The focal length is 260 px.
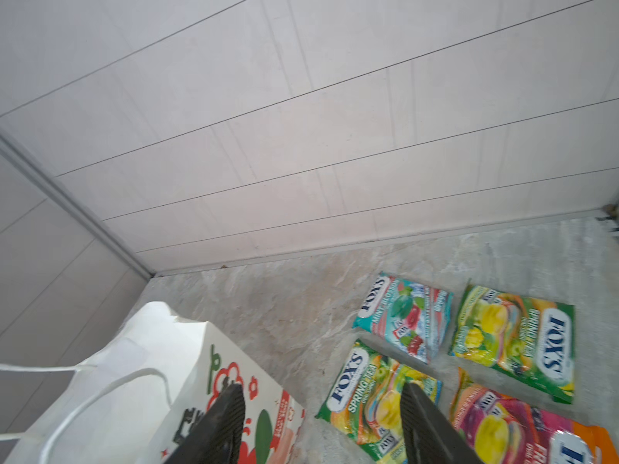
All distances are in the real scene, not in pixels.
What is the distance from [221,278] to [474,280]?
1.942 feet

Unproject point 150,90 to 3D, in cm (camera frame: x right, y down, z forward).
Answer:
(-27.9, -23.2, 49.0)

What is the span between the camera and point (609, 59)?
1.189ft

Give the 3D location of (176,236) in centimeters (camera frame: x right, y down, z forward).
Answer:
(-36.1, 1.5, 73.1)

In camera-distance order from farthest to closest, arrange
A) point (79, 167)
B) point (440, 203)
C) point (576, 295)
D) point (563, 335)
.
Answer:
point (79, 167) > point (440, 203) > point (576, 295) > point (563, 335)

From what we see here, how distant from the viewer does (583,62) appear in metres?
0.369

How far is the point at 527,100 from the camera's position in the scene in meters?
0.408

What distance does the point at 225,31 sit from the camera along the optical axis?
41.7 cm

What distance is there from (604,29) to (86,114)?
2.757 feet

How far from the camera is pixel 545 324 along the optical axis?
0.356 m

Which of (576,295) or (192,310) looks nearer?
(576,295)

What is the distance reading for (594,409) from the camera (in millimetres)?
300

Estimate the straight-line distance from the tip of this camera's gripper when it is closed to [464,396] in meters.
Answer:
0.348

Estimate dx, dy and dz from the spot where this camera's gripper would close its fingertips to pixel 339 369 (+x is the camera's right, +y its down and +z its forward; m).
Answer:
(0.050, 0.169, 0.349)

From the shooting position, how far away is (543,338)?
0.348m

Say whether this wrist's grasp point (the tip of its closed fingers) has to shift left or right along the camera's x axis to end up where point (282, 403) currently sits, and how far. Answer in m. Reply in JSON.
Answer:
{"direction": "left", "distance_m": 0.039}

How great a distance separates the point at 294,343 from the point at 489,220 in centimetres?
48.2

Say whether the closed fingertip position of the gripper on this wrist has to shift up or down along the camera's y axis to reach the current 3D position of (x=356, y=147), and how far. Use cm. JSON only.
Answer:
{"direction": "up", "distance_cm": 20.3}

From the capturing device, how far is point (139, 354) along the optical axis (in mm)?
257

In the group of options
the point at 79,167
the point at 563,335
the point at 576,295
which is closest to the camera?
the point at 563,335

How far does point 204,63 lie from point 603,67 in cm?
59.4

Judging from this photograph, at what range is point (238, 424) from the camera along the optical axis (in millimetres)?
84

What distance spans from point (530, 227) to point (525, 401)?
1.031 ft

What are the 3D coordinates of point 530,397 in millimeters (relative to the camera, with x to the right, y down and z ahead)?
(304, 213, 330)

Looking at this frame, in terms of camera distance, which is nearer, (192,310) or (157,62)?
(157,62)

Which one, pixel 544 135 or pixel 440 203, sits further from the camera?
pixel 440 203

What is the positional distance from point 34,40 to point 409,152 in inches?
25.52
